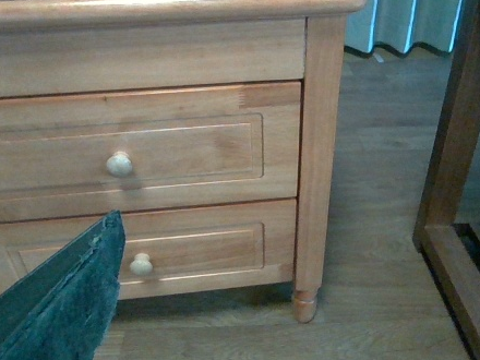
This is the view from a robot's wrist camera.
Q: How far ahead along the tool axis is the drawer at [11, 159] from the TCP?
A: 27.1 cm in the pointing direction.
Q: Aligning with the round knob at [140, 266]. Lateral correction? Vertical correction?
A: 14.8 cm left and 32.4 cm down, roughly.
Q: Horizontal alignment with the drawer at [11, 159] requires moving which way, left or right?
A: It's left for the drawer at [11, 159].
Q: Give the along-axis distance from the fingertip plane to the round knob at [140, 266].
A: Something like 27.4 cm.
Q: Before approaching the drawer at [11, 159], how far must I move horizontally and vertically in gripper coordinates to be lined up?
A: Go 25.3 cm left and 17.2 cm down.
